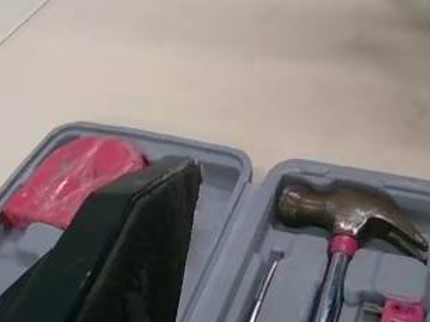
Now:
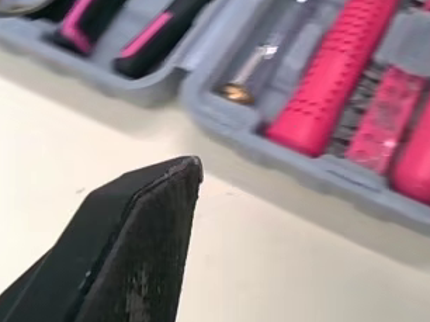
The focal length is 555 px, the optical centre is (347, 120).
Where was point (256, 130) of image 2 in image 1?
out of view
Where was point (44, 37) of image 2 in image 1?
out of view
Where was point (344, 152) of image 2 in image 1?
out of view
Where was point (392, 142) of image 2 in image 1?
out of view
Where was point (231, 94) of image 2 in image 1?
out of view
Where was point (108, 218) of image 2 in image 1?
on the gripper
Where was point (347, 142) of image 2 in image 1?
out of view
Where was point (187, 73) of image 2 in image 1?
out of view
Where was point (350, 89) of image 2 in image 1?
out of view
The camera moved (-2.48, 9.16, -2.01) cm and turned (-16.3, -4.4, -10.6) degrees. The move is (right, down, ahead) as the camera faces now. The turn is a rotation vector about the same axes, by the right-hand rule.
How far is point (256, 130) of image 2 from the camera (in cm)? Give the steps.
In image 1: out of view, so can't triangulate
Depth by eye ~ 20.8 cm
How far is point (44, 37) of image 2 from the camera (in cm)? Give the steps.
In image 1: out of view, so can't triangulate
Depth by eye ~ 22.6 cm
